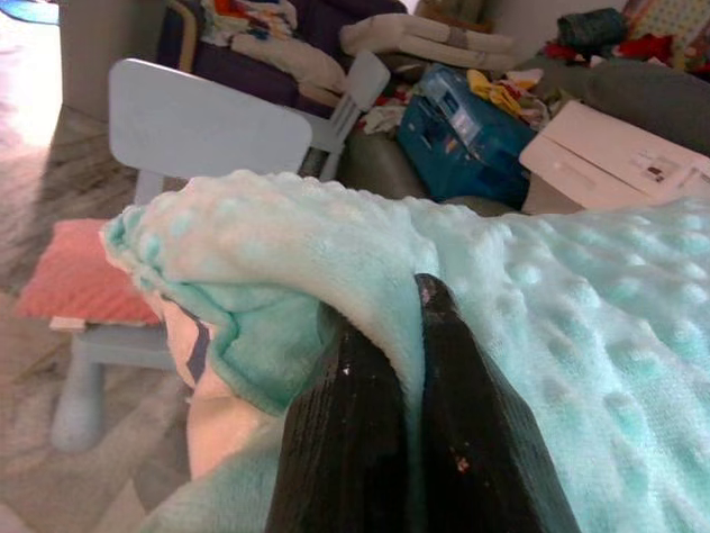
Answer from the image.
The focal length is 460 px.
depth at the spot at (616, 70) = 0.932 meters
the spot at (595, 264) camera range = 0.147 meters
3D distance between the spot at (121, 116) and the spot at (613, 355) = 0.821 meters
